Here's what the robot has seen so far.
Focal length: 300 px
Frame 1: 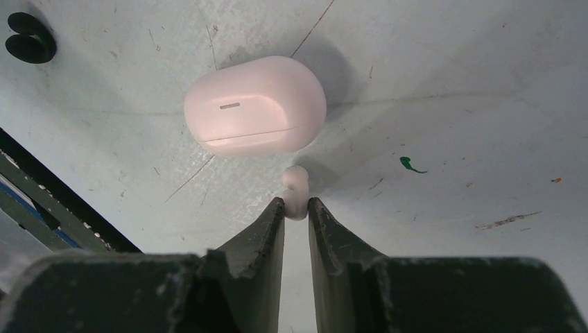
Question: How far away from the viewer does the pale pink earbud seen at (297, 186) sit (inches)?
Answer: 5.7

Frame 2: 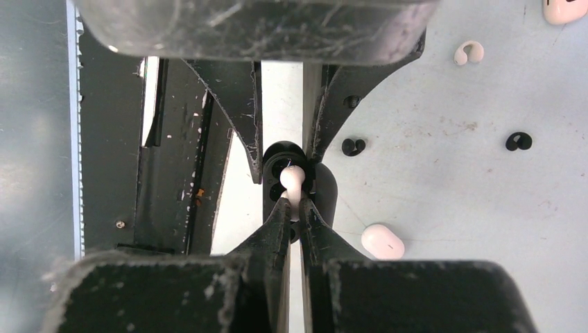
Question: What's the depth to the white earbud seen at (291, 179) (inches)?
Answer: 5.7

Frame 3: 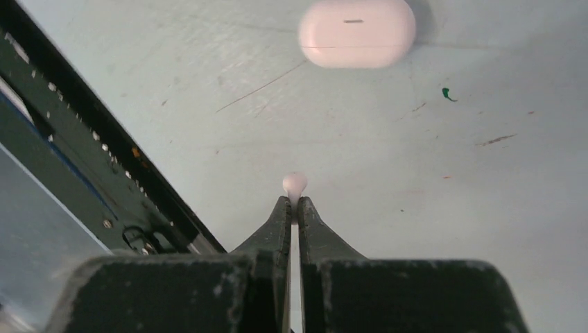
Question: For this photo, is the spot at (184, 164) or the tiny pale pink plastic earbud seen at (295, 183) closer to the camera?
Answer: tiny pale pink plastic earbud seen at (295, 183)

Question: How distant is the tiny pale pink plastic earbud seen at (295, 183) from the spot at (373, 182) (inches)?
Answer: 4.4

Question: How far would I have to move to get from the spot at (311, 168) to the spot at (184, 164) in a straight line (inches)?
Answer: 4.7

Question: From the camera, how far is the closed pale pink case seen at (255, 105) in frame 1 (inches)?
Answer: 4.5

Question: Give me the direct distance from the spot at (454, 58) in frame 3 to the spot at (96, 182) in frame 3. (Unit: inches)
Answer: 13.7

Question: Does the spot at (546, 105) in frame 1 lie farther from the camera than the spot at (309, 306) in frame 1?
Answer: no

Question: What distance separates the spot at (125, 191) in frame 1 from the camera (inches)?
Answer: 9.1

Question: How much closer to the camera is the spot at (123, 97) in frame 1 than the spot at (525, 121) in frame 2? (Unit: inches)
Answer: 7.0

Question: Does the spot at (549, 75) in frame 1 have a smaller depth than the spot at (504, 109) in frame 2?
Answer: yes

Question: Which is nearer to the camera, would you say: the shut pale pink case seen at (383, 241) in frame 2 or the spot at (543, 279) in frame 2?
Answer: shut pale pink case seen at (383, 241) in frame 2

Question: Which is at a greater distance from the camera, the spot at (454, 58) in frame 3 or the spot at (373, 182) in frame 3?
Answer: spot at (373, 182) in frame 3

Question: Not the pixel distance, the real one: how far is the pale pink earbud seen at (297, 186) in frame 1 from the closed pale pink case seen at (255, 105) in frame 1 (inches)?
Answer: 1.9

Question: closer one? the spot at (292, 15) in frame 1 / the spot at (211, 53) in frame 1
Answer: spot at (292, 15) in frame 1

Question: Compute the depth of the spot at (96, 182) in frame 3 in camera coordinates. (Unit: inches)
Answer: 12.4

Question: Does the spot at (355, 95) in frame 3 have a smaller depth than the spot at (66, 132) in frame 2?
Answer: yes

